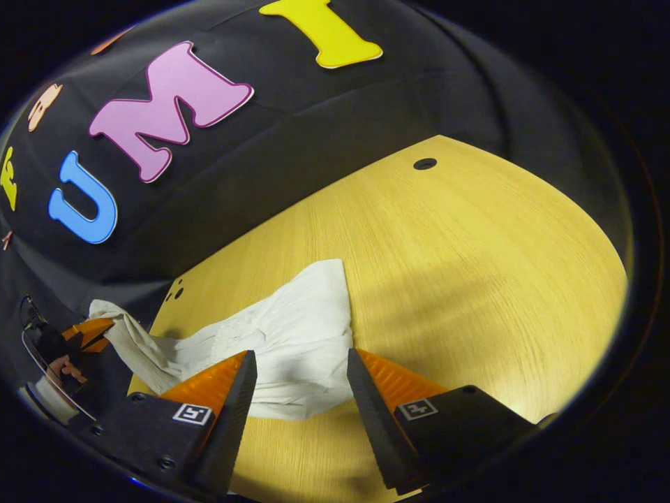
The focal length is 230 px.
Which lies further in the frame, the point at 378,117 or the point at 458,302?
the point at 378,117

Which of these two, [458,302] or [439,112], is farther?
[439,112]

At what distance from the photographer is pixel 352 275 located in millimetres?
325

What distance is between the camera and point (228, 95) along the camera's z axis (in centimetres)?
32.5

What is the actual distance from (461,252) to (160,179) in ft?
2.149

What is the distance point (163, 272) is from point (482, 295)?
91.3 cm

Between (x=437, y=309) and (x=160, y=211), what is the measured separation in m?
0.681

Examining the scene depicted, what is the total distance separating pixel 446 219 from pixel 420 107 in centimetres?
40.9

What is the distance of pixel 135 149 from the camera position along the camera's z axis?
1.059 ft

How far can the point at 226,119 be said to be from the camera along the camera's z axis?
0.369m

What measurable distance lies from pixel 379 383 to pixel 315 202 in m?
0.519

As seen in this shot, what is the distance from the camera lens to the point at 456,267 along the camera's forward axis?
0.247 metres

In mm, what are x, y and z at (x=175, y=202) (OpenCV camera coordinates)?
(-422, -158, 478)

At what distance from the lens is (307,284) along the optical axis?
32.5 cm

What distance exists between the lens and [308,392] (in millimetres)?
186

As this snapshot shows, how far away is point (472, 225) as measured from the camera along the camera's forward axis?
0.903 feet

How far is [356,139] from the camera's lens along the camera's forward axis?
1.635ft

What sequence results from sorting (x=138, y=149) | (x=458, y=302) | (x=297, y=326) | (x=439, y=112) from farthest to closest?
(x=439, y=112), (x=138, y=149), (x=297, y=326), (x=458, y=302)

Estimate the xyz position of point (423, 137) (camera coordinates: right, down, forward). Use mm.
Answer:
(270, -363, 531)

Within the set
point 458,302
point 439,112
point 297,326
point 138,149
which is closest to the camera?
point 458,302

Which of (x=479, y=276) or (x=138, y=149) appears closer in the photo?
(x=479, y=276)

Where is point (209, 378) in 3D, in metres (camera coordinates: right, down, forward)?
(-0.065, 0.080, 0.089)

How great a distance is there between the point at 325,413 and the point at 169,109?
66.5cm
